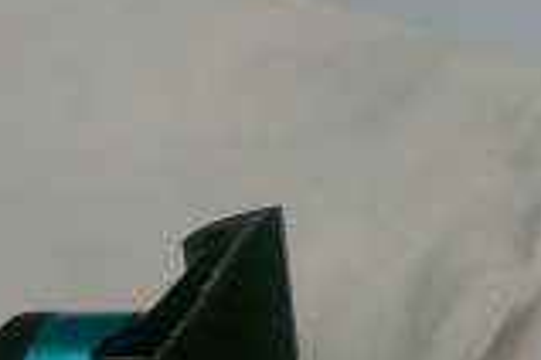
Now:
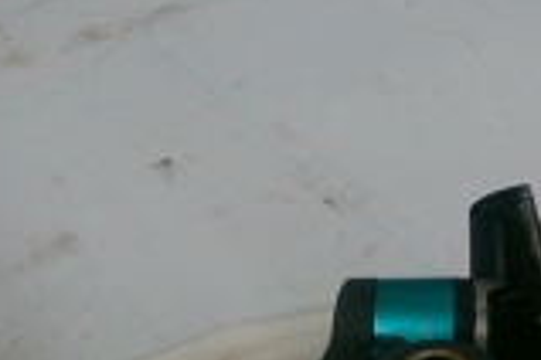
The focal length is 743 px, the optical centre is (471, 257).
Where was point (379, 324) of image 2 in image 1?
on the gripper
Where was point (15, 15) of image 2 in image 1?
out of view
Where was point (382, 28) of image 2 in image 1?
out of view
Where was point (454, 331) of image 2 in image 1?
on the gripper
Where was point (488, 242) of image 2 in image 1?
on the gripper
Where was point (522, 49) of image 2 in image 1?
out of view
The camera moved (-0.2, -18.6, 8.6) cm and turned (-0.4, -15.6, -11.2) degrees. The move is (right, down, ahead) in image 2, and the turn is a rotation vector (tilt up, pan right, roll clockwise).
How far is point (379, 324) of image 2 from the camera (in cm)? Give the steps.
In image 1: it moves with the camera, so can't triangulate
Depth by eye ≈ 8.8 cm
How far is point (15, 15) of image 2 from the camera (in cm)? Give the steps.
In image 1: out of view, so can't triangulate
Depth by eye ≈ 39.1 cm
